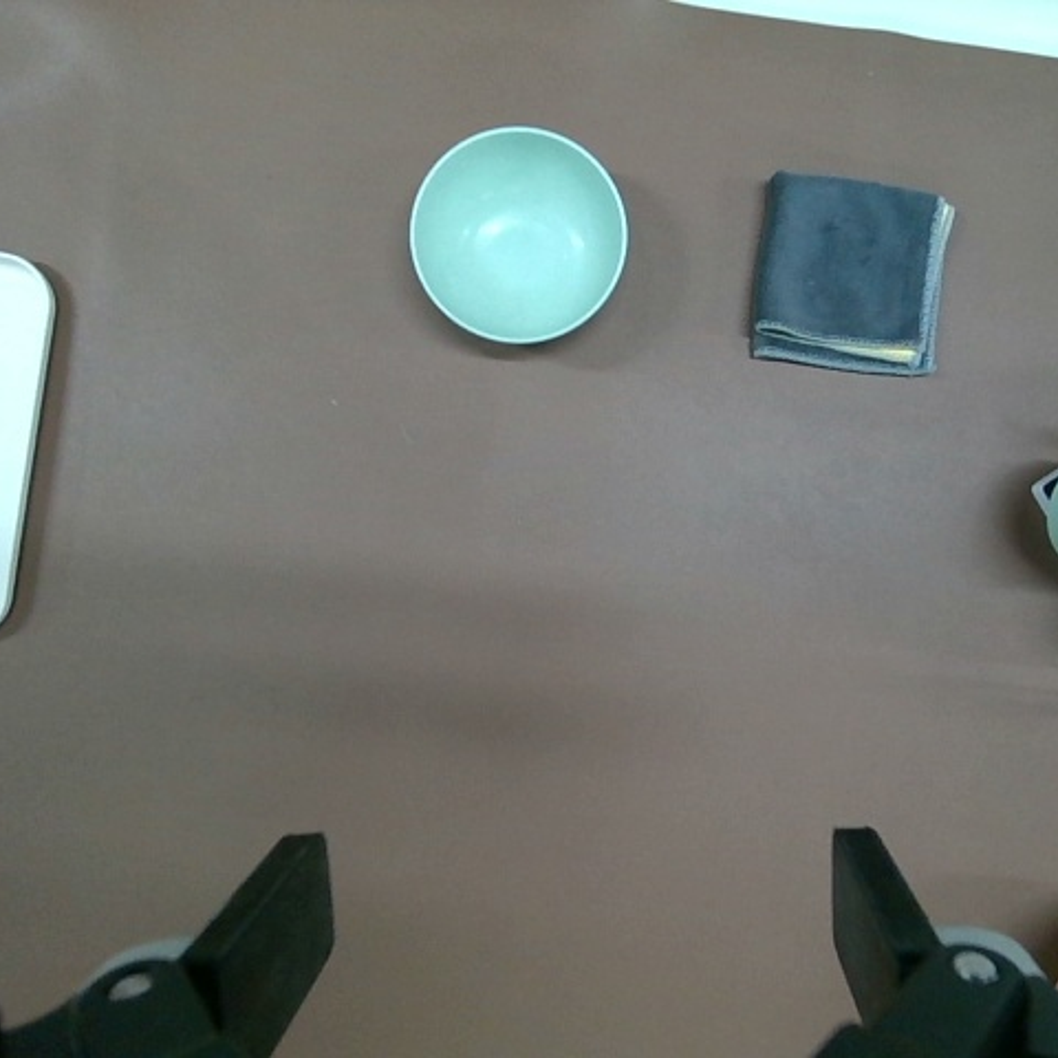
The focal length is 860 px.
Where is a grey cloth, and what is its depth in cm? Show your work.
Position in the image: (847, 281)
Opposite edges: (839, 369), (862, 181)
Span in the image = sqrt((862 - 839)^2 + (369 - 181)^2) = 189 px
True span ≈ 12.5 cm
Depth = focal length * true span / span in the image = 860 * 12.5 / 189 = 56.9 cm
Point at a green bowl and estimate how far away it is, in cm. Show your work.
Position in the image: (519, 236)
Opposite edges: (441, 157), (594, 310)
Span in the image = sqrt((594 - 441)^2 + (310 - 157)^2) = 216 px
True span ≈ 13.4 cm
Depth = focal length * true span / span in the image = 860 * 13.4 / 216 = 53.4 cm
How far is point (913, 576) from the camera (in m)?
0.584
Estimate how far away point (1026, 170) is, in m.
0.581
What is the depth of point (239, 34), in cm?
58.0
